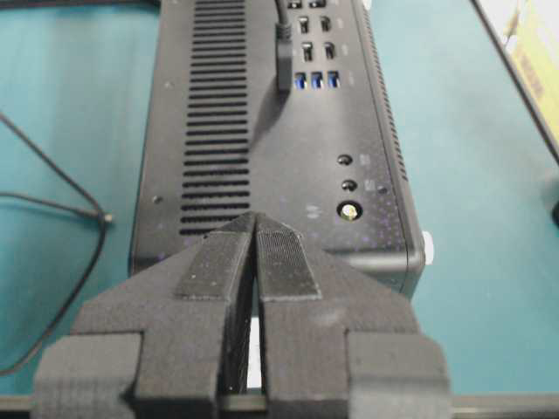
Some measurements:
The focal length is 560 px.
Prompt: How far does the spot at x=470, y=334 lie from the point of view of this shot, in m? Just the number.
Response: 0.405

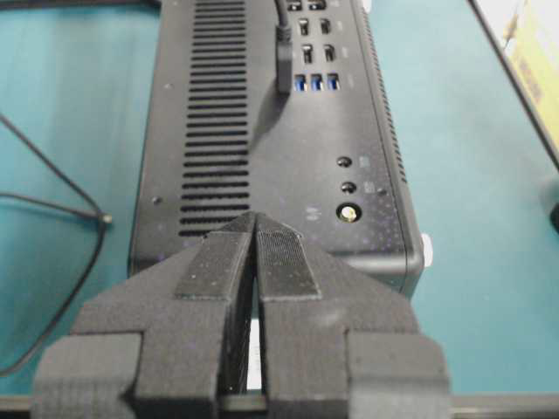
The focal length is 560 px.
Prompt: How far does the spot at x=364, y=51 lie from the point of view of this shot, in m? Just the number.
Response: 0.299

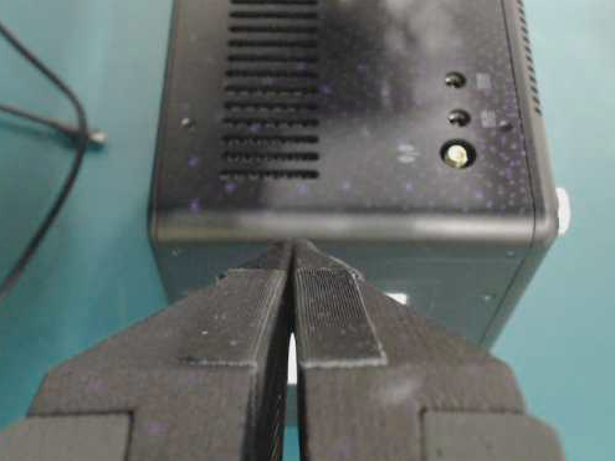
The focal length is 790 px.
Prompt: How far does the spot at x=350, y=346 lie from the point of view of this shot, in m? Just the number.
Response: 0.095

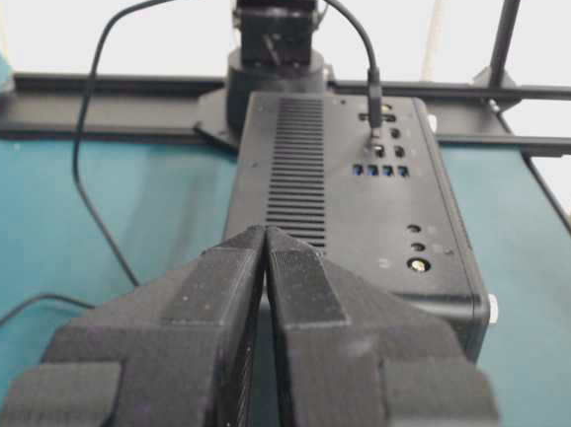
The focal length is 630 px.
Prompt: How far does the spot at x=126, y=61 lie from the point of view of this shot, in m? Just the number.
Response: 1.364

